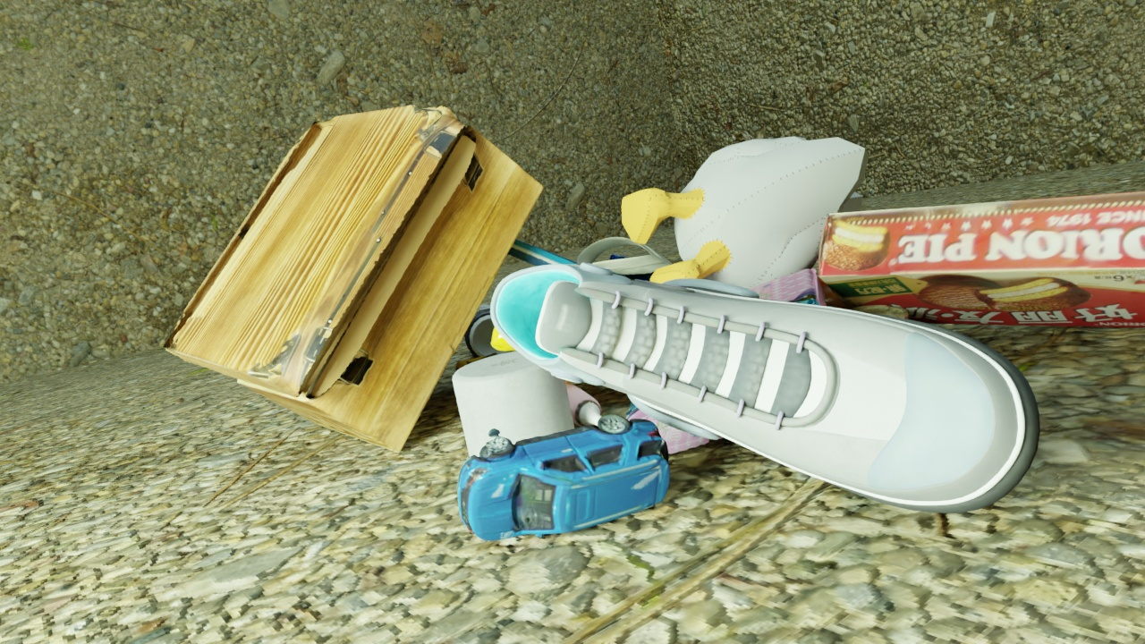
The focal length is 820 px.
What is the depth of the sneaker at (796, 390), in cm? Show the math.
Edges: (503, 279), (1035, 455)
Actual span across the line of sight ≈ 27.6 cm
Apparent span = √((1035 - 503)² + (455 - 279)²) = 560 px
Depth = focal length · actual span / apparent span = 820 · 27.6 / 560 = 40.4 cm
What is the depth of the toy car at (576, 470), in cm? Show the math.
Edges: (457, 492), (669, 466)
Actual span across the line of sight ≈ 11.5 cm
Apparent span = √((669 - 457)² + (492 - 466)²) = 214 px
Depth = focal length · actual span / apparent span = 820 · 11.5 / 214 = 44.1 cm
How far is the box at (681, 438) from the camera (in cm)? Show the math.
Edges: (662, 436), (818, 280)
Actual span across the line of sight ≈ 16.6 cm
Apparent span = √((818 - 662)² + (436 - 280)²) = 221 px
Depth = focal length · actual span / apparent span = 820 · 16.6 / 221 = 61.6 cm
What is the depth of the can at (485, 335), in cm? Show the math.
Edges: (483, 304), (508, 351)
Actual span across the line of sight ≈ 6.8 cm
Apparent span = √((508 - 483)² + (351 - 304)²) = 53 px
Depth = focal length · actual span / apparent span = 820 · 6.8 / 53 = 105.2 cm
